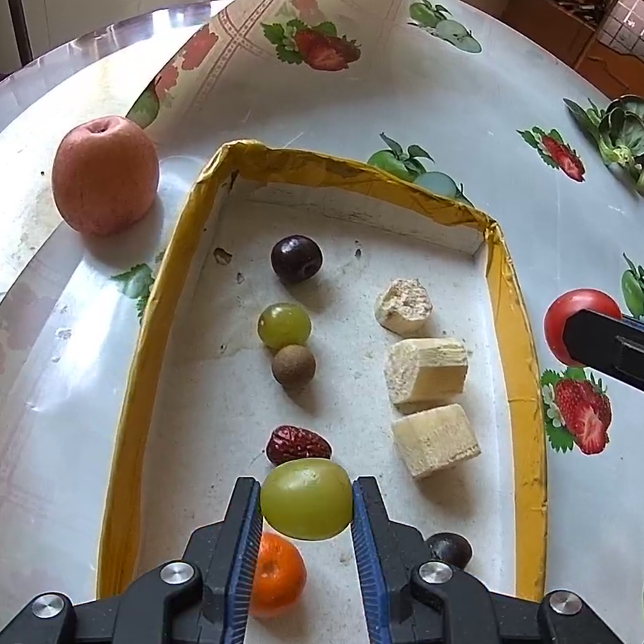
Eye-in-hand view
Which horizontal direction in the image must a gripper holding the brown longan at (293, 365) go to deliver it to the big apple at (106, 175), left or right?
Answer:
left
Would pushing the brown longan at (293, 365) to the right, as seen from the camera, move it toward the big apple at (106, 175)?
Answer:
no
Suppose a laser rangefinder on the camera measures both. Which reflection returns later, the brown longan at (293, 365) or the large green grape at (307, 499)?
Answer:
the brown longan
